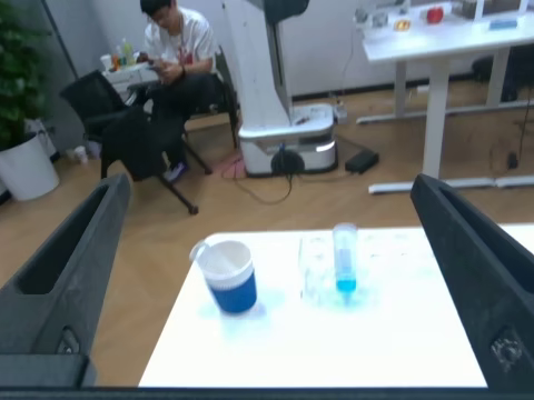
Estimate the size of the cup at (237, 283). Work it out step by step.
Actual size ≈ 10.4 cm
Edges: (214, 244), (252, 307)
Size in the image = √((252 − 214)² + (307 − 244)²) = 74 px
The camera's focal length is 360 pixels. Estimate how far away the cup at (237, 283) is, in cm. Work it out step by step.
Distance from the camera = focal length × actual size ÷ size in the image = 360 × 10.4 ÷ 74 = 50.6 cm
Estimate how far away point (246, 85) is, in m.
2.038
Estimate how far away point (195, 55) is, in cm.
216.9
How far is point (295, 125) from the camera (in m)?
2.146
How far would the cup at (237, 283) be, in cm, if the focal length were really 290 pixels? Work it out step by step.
Distance from the camera = focal length × actual size ÷ size in the image = 290 × 10.4 ÷ 74 = 40.8 cm
